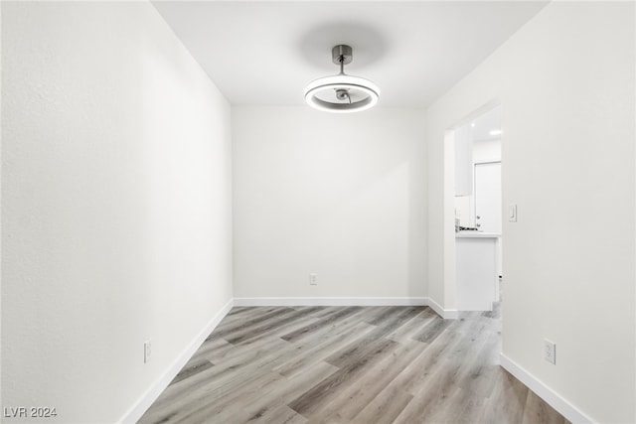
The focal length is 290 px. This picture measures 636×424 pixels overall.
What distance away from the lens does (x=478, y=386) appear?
1.91 meters

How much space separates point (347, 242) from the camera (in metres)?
3.60

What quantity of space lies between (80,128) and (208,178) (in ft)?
5.07

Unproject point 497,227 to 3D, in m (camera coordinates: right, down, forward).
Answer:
(3.44, 0.30, 5.54)

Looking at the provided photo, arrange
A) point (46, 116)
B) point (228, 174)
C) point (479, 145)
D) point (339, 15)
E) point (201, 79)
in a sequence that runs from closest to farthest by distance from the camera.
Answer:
point (46, 116) → point (339, 15) → point (201, 79) → point (228, 174) → point (479, 145)

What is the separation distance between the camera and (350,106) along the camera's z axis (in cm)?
270

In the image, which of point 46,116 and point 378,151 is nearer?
point 46,116

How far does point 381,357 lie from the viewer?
229 centimetres

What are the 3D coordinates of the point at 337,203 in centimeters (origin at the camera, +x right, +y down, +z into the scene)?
(24, -11, 359)

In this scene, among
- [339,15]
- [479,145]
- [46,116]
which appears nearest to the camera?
[46,116]

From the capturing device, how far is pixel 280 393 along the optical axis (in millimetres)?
1831

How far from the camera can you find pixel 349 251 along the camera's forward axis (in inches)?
142

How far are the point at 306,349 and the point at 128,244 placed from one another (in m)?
1.62

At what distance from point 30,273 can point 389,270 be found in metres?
3.26

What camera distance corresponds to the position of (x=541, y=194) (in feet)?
5.97

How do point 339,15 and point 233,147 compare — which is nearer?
point 339,15

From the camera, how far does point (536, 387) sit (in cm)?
183

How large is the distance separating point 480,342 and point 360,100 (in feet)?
8.30

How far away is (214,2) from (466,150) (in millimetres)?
2941

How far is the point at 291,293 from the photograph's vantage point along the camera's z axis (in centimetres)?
359

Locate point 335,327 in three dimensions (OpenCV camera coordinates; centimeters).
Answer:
(18, 116, 291)

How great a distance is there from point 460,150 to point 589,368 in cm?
242
